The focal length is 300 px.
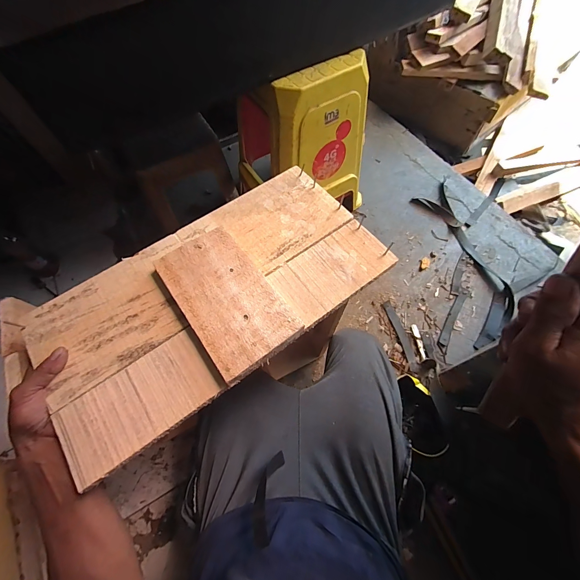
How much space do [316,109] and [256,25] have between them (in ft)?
0.961

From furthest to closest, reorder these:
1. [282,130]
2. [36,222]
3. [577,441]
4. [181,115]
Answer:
1. [36,222]
2. [181,115]
3. [282,130]
4. [577,441]

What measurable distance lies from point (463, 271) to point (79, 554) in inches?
42.15

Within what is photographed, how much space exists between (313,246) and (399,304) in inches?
22.23

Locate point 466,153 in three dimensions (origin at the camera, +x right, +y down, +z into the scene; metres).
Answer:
(0.785, -0.613, 1.345)

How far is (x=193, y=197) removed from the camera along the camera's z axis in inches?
42.53

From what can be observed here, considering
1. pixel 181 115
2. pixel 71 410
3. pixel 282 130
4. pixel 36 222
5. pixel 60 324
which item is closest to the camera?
pixel 71 410

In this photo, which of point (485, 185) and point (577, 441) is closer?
point (577, 441)

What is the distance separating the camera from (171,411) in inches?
13.63

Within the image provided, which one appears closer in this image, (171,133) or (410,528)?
(410,528)

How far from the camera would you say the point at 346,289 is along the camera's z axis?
0.425 metres

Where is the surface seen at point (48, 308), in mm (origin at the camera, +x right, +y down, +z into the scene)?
(-333, 25, 392)

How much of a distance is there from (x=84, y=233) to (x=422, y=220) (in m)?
1.213

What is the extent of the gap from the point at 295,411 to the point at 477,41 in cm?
145.6

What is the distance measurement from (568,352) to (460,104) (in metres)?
1.352

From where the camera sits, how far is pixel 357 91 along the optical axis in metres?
0.735

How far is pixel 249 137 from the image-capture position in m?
1.032

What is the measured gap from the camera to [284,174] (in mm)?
515

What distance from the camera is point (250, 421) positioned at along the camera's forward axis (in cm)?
58.5

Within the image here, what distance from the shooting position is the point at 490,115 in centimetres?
118.8

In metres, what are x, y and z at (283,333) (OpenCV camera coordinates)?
(-0.010, 0.054, 0.371)

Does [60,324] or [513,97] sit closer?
[60,324]

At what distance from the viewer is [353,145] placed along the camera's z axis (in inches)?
33.94
